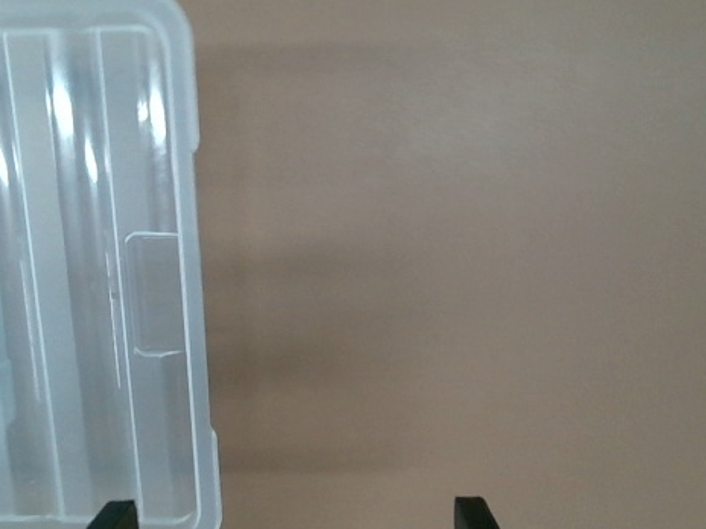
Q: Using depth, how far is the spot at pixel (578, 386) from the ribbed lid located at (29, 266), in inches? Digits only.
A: 19.9
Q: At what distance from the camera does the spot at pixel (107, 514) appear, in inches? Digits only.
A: 5.3
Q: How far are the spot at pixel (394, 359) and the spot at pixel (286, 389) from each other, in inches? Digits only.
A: 4.5
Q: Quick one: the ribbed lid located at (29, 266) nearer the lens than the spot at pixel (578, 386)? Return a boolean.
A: True
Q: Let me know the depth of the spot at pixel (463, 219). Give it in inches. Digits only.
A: 22.1
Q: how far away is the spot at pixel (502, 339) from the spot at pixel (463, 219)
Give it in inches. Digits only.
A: 4.9
